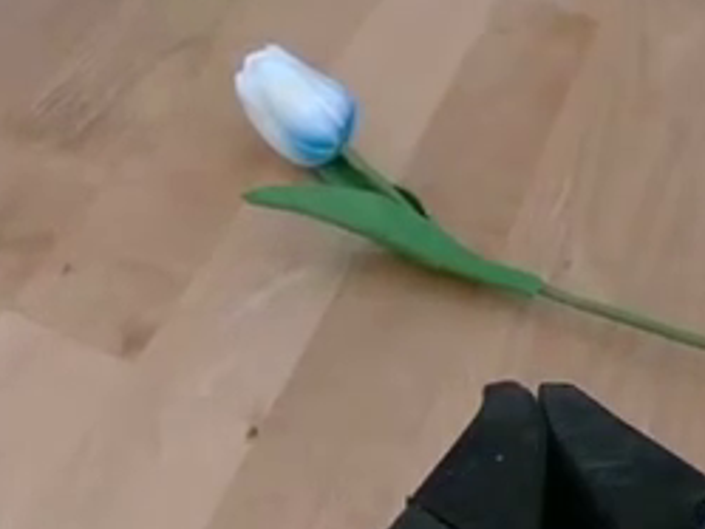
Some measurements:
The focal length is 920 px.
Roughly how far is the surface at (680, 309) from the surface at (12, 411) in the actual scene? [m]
0.234 meters

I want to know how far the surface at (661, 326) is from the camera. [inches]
12.9 inches

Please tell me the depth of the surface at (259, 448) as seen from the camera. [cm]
29.1 centimeters

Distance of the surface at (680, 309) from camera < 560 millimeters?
Yes

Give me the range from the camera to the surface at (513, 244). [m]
0.346 meters

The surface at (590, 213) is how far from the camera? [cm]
35.9 centimeters

